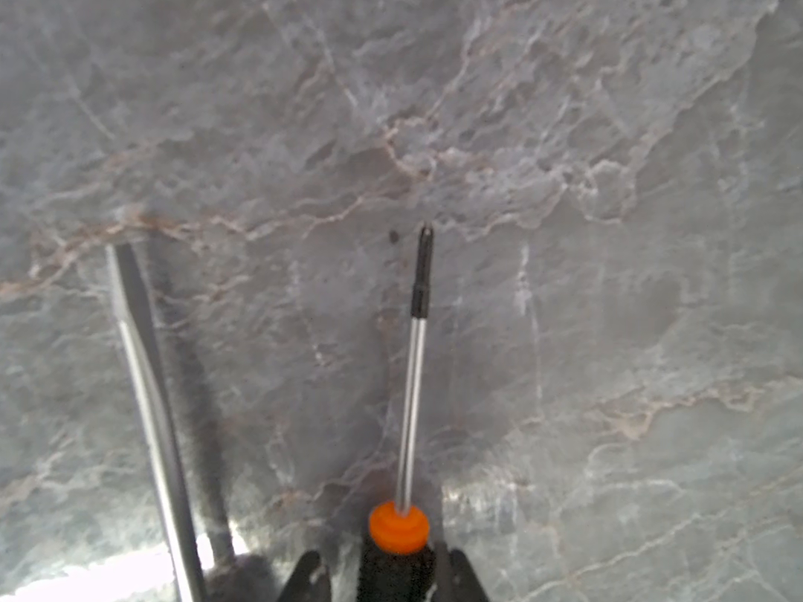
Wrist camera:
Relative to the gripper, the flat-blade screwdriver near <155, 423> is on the left.
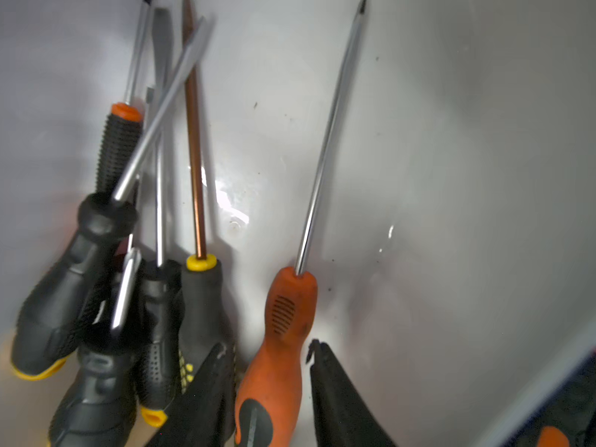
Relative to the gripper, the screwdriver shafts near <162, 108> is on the left.
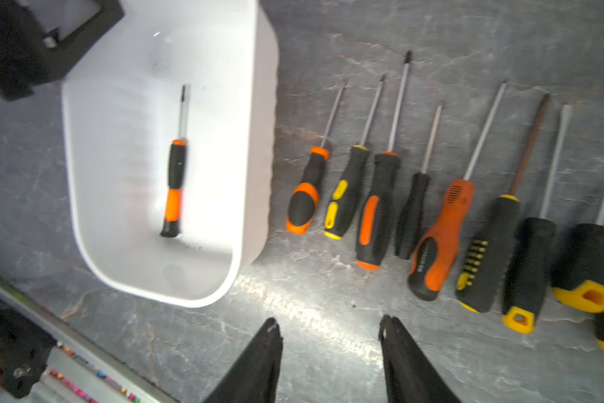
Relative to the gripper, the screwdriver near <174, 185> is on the left.
